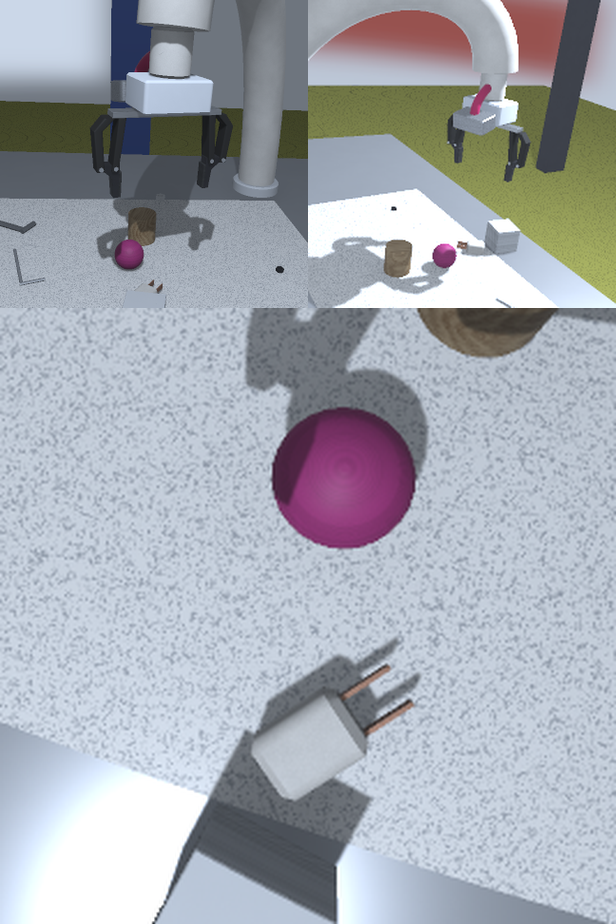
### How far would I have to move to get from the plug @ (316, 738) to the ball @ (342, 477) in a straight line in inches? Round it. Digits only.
3

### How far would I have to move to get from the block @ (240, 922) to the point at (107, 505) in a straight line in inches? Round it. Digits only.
5

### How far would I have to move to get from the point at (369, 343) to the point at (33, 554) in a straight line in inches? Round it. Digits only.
5

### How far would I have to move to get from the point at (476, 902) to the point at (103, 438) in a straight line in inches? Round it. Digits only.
8

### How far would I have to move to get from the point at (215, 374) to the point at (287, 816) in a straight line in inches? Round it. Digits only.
6

